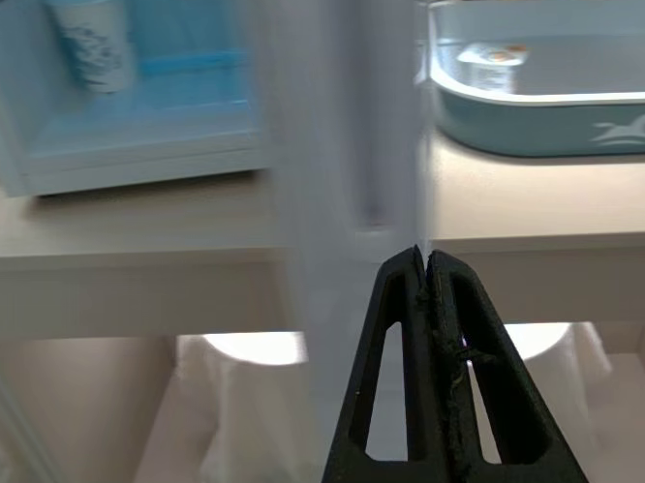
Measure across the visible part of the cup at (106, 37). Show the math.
Real span: about 6.0 cm
Endpoints: (66, 44), (128, 34)
Span in the image = sqrt((128 - 66)^2 + (44 - 34)^2) = 63 px
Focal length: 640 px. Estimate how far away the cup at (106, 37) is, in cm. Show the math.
Distance = focal length * real span / span in the image = 640 * 6.0 / 63 = 61.0 cm
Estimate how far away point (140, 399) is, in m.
0.970
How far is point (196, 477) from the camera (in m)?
0.932
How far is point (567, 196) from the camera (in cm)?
55.1
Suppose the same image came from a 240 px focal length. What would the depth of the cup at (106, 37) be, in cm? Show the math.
Distance = focal length * real span / span in the image = 240 * 6.0 / 63 = 22.9 cm
